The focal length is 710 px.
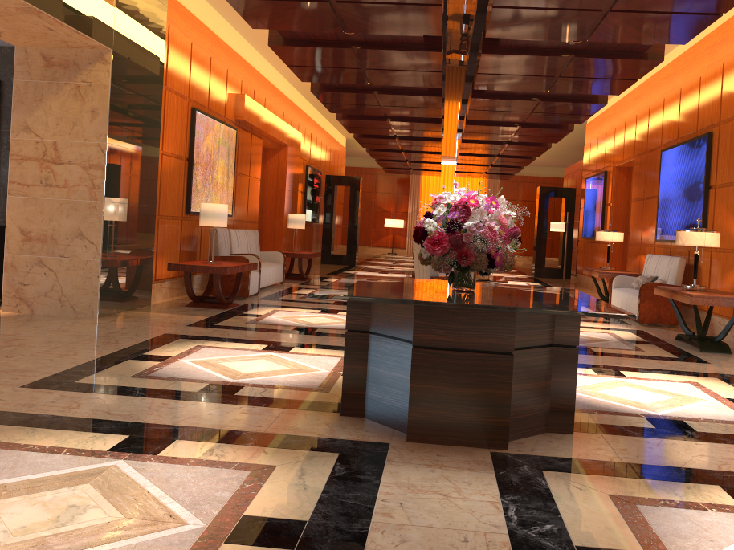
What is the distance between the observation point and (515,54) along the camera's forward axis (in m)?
8.45

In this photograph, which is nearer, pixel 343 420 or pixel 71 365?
pixel 343 420

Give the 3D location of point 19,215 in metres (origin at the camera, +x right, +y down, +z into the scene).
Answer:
(-3.57, -0.61, 7.38)

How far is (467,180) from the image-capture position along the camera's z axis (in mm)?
30712

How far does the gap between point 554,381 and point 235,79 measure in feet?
29.5

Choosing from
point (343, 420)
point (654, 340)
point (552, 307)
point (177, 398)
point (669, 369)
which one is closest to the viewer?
point (552, 307)

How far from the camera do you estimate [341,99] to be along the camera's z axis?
1217 centimetres

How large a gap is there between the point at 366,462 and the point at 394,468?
0.14m

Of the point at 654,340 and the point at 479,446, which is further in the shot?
the point at 654,340

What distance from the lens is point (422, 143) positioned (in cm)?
1766

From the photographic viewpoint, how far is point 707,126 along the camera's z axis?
363 inches

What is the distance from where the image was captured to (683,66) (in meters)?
10.4

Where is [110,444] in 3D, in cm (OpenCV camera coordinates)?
(-120, 79, 342)

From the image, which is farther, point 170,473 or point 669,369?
point 669,369

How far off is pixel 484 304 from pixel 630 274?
861 centimetres

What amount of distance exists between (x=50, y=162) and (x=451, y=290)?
5.00 m

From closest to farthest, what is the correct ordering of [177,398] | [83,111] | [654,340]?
1. [177,398]
2. [83,111]
3. [654,340]

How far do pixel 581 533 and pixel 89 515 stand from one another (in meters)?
1.80

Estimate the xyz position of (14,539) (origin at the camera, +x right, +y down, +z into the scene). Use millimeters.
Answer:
(-1156, 864, 2410)

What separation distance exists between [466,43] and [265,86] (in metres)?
4.15

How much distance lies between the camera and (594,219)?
15.6m

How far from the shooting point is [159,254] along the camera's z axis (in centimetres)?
893

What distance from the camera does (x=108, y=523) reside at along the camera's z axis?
2567mm
